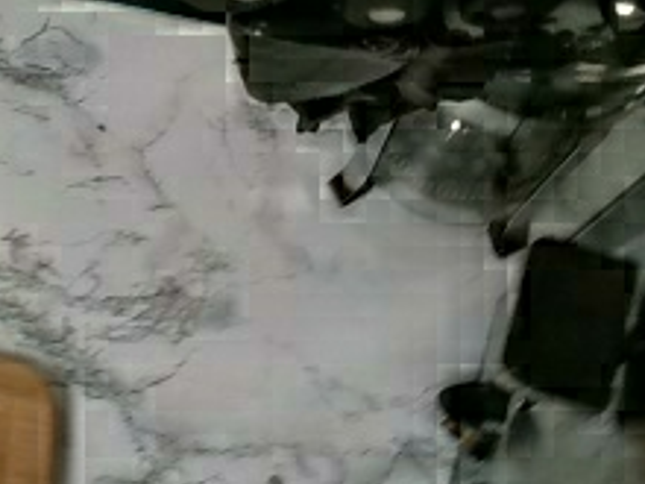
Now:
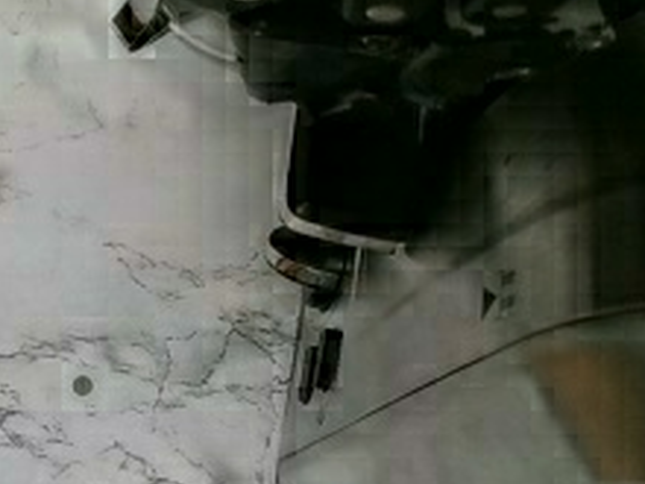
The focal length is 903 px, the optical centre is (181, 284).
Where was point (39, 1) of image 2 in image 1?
[271, 162]
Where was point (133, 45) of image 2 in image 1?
[343, 202]
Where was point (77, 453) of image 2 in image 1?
out of view
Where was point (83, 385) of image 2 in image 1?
[275, 483]
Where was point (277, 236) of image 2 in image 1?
[442, 399]
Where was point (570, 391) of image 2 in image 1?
out of view
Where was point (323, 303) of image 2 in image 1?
[478, 455]
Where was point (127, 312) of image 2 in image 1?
[317, 427]
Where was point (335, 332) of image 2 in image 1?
out of view
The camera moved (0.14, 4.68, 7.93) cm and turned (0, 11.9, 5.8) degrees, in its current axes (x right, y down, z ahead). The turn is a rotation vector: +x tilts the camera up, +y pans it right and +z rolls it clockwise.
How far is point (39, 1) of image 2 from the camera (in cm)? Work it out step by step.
Same point in image 1: (271, 162)
Lens distortion: small
Without the rotation = (271, 162) rotated by (0, -11.9, -5.8) degrees = (70, 163)
Shift in y = 163 - 1 = 162 px
Pixels from centre = 163 - 284 = -121 px
Depth = (focal length * move down - pixels from centre * move ahead) / shift = (903 * 4.68 - (-121) * 7.93) / 162 = (4226.04 - (-959.53)) / 162 = 5185.57 / 162 = 32.0 cm
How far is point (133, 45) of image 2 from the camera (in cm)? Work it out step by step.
Same point in image 1: (343, 202)
Lens distortion: small
Without the rotation = (343, 202) rotated by (0, -11.9, -5.8) degrees = (145, 197)
Shift in y = 197 - 45 = 152 px
Pixels from centre = 197 - 284 = -87 px
Depth = (focal length * move down - pixels from centre * move ahead) / shift = (903 * 4.68 - (-87) * 7.93) / 152 = (4226.04 - (-689.91)) / 152 = 4915.95 / 152 = 32.3 cm
